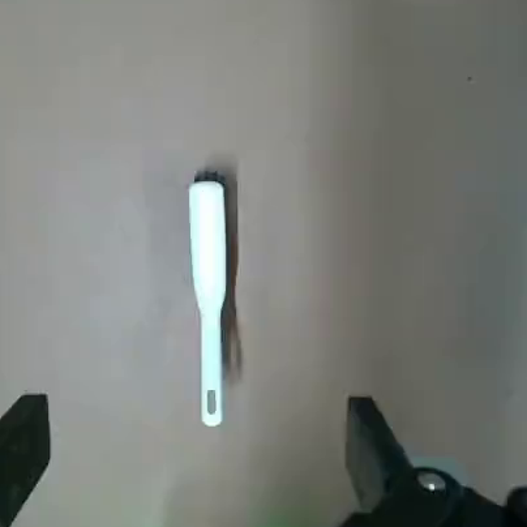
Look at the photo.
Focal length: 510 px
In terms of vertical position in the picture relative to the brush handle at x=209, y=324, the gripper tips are further down.
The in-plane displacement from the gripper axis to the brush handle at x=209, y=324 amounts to 0.8 inches to the left and 3.9 inches down.
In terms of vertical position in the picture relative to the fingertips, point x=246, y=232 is further up.
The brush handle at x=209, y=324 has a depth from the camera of 23.0 inches.
